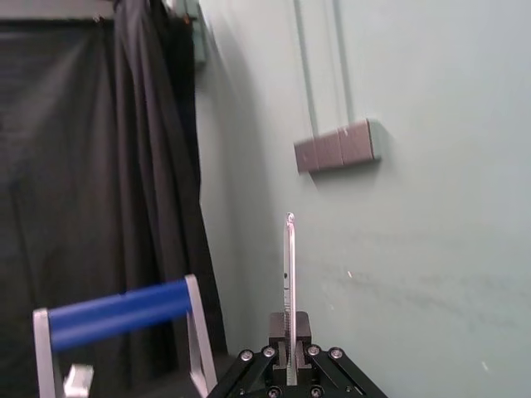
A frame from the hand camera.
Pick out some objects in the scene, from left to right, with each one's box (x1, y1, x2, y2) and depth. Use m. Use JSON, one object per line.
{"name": "black curtain", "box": [0, 0, 227, 398], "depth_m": 1.204}
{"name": "blue chair", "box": [33, 275, 217, 398], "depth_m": 0.587}
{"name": "brown electrical socket box", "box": [295, 119, 381, 173], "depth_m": 0.762}

